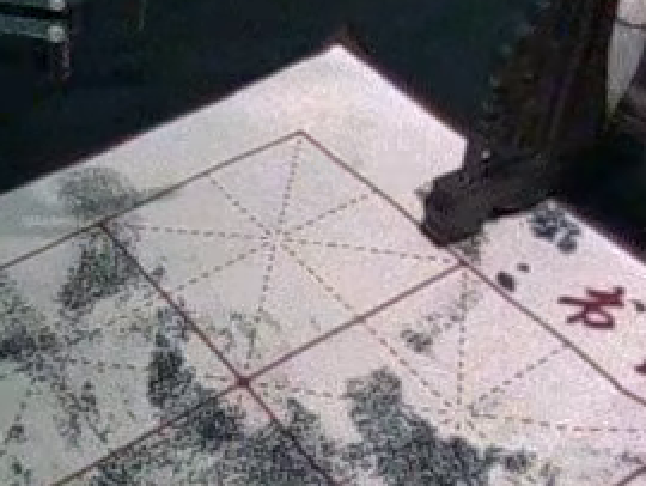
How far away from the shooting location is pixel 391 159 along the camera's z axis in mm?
396

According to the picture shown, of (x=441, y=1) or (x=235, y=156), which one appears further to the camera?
(x=441, y=1)

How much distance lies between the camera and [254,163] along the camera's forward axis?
15.45 inches

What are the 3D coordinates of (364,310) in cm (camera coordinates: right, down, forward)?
(1.4, 2.4, 33.3)

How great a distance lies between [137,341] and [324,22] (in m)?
0.217

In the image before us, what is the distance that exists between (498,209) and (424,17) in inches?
5.57

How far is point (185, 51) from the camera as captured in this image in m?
0.454

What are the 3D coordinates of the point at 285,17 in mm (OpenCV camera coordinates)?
(-19, -109, 477)

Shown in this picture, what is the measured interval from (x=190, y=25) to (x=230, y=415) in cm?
24.0

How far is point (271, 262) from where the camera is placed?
35.1 centimetres

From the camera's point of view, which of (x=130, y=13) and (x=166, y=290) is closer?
(x=130, y=13)

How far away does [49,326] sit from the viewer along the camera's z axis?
0.322m

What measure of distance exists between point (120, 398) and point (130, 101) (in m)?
0.168

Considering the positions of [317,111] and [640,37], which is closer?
[640,37]

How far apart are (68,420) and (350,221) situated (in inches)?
5.29

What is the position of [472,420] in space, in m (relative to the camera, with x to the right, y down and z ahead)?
(0.047, 0.056, 0.300)

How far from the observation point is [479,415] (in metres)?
0.301

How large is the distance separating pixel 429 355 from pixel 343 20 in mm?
215

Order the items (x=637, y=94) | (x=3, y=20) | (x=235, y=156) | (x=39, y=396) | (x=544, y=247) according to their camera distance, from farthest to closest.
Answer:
(x=235, y=156), (x=544, y=247), (x=637, y=94), (x=39, y=396), (x=3, y=20)

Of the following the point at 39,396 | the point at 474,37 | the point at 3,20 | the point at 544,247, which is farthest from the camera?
the point at 474,37

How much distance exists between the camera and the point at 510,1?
0.486 meters

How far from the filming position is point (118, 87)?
17.00 inches

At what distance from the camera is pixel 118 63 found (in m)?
0.445
